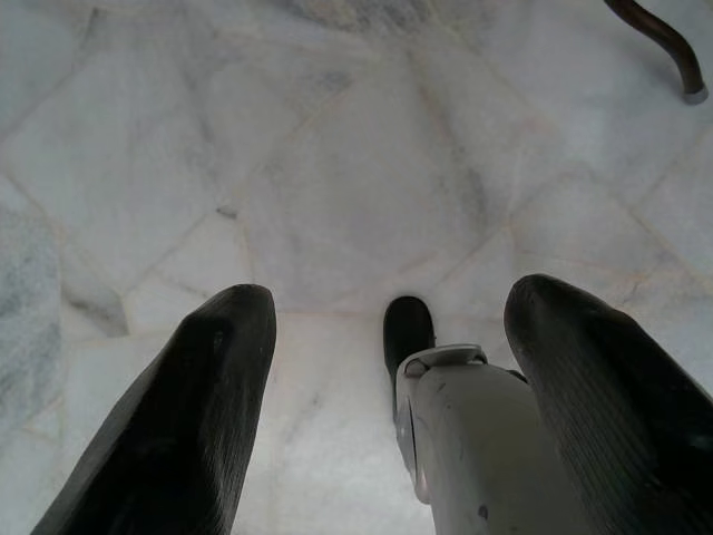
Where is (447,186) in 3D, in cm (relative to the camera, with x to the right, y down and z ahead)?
(12.9, -11.9, 65.7)

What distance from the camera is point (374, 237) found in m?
0.656

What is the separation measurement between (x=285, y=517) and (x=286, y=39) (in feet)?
2.325

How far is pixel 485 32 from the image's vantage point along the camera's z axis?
67.1 centimetres

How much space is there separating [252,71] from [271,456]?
0.573 meters

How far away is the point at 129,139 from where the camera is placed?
682mm

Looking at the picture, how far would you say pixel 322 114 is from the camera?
0.671 m

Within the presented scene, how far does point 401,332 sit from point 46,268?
54.3 centimetres

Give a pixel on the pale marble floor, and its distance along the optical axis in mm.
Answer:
(333, 167), 665 mm

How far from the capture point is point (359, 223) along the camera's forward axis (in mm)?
658

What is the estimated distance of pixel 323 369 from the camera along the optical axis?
2.125ft

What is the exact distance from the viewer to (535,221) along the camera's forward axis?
0.650 metres

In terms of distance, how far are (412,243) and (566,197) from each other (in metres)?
0.235

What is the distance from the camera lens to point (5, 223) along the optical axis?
0.684m

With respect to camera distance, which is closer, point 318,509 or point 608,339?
point 608,339

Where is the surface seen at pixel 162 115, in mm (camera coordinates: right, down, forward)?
(-301, -234, 682)
